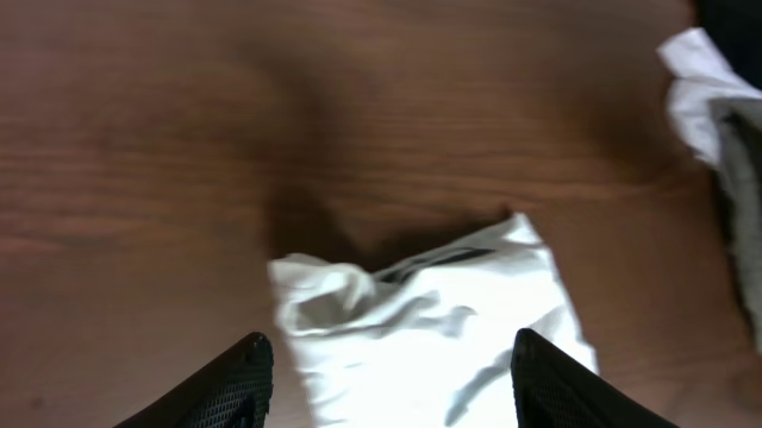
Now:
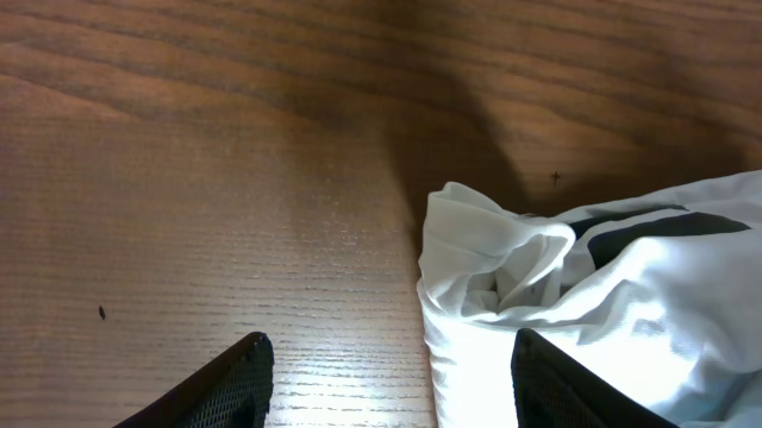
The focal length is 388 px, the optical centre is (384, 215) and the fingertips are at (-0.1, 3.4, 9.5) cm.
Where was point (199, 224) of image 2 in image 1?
[120, 317]
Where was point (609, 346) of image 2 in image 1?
[399, 337]
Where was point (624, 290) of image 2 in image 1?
[412, 303]
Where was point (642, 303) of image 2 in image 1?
[425, 310]
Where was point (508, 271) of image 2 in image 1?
[335, 304]
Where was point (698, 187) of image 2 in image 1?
[482, 234]
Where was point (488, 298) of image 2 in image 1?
[318, 319]
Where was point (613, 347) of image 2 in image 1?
[402, 337]
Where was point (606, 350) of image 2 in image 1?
[397, 340]
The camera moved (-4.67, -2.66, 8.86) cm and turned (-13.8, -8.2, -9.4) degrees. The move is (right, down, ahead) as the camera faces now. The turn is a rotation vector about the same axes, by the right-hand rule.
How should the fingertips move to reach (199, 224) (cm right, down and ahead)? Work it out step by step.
Match in image 1: (120, 317)
Lens distortion: small
Corrected for the turn = (120, 317) rotated by (13.8, 8.2, 9.4) degrees = (194, 182)
Parallax in y = 182 - 224 = -42 px
Pixels from centre = 182 - 215 = -33 px
Depth = (focal length × move down - pixels from centre × move ahead) / parallax = (388 × (-2.66) - (-33) × 8.86) / (-42) = (-1032.08 - (-292.38)) / (-42) = -739.7 / (-42) = 17.6 cm
Right of the camera = (x - centre x) × depth / focal length = (199 - 384) × 17.6 / 388 = -8.4 cm
Down from the camera = (y - centre y) × depth / focal length = (224 - 215) × 17.6 / 388 = 0.4 cm
Offset = (right, down, depth) - fingertips = (-8.4, 0.4, 17.6) - (-0.1, 3.4, 9.5) = (-8.3, -3.0, 8.1) cm
Between the fingers? no
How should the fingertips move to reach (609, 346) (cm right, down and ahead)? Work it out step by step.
Match in image 1: (399, 337)
Lens distortion: small
Corrected for the turn = (399, 337) rotated by (13.8, 8.2, 9.4) degrees = (441, 246)
Parallax in x = 441 - 609 = -168 px
Pixels from centre = 441 - 384 = 57 px
Depth = (focal length × move right - pixels from centre × move ahead) / parallax = (388 × (-4.67) - 57 × 8.86) / (-168) = (-1811.96 - 505.02) / (-168) = -2316.98 / (-168) = 13.8 cm
Right of the camera = (x - centre x) × depth / focal length = (609 - 384) × 13.8 / 388 = 8.0 cm
Down from the camera = (y - centre y) × depth / focal length = (346 - 215) × 13.8 / 388 = 4.7 cm
Offset = (right, down, depth) - fingertips = (8.0, 4.7, 13.8) - (-0.1, 3.4, 9.5) = (8.1, 1.3, 4.3) cm
Between the fingers? no
